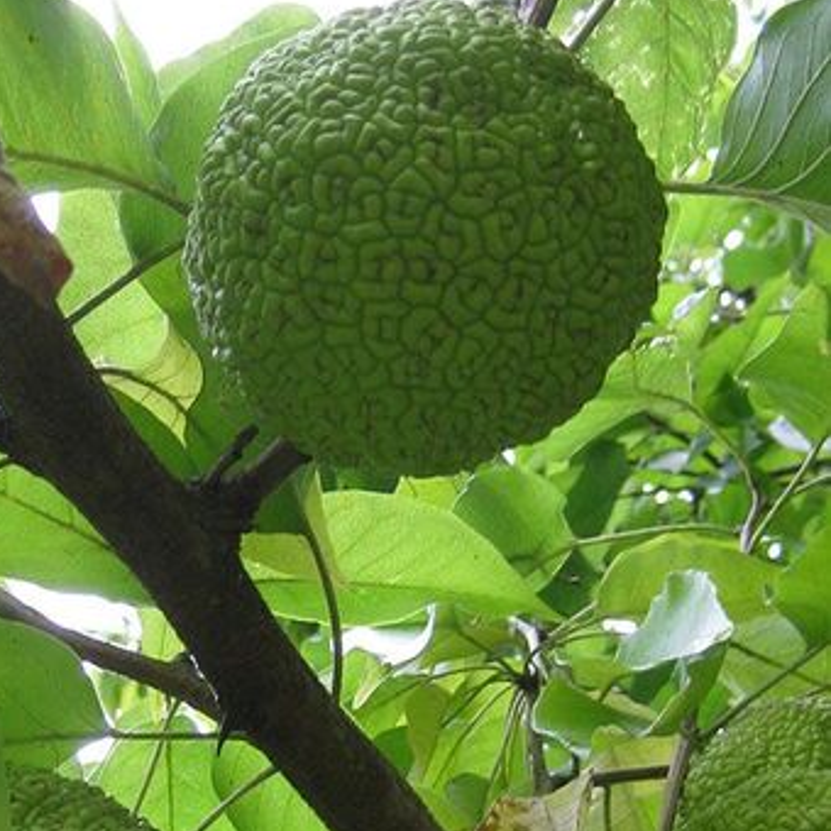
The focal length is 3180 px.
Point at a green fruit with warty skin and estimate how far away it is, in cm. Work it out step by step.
Pixel: (419, 235)
Edges: (248, 402), (595, 74)
Apparent size = √((595 − 248)² + (402 − 74)²) = 477 px
Physical size ≈ 10.4 cm
Depth = focal length × physical size / apparent size = 3180 × 10.4 / 477 = 69.3 cm
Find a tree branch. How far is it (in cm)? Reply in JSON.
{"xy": [30, 617], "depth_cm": 85.6}
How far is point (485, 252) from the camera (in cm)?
68.5
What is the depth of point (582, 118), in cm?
70.0
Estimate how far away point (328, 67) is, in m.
0.703
